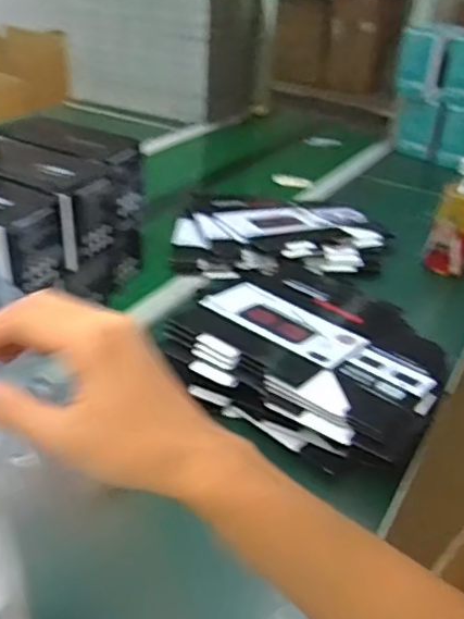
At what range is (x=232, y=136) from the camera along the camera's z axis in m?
2.069

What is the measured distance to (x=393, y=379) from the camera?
73.1 centimetres

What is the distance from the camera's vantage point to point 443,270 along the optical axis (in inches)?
44.59

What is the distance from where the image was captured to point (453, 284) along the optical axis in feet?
3.717

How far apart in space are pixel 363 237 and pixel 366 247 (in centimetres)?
2.2

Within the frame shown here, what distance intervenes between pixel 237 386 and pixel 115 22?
1.634m

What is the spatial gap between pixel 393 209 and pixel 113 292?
795 mm

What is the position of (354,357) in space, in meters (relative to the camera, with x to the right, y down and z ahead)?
(0.148, 0.059, 0.765)

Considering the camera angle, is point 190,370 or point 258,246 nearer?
point 190,370

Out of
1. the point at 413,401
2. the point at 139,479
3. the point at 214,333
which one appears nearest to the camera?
the point at 139,479

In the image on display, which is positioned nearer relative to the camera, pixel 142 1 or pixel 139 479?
pixel 139 479

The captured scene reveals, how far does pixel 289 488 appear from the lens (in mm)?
352

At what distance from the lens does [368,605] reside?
1.105ft

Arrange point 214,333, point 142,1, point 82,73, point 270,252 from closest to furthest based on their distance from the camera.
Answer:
point 214,333 < point 270,252 < point 142,1 < point 82,73

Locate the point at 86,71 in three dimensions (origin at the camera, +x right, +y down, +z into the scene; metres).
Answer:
(-0.464, -0.755, 2.107)

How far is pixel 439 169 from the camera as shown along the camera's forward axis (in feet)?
5.814

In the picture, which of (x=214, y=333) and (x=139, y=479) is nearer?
(x=139, y=479)

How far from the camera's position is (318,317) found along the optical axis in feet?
2.773

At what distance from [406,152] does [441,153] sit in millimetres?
110

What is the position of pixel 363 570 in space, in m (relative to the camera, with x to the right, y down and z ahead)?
(0.072, 0.142, 0.339)

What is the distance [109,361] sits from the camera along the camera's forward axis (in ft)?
1.063

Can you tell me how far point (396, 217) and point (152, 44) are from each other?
94.7cm

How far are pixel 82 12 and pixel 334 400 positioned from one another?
177.6 centimetres
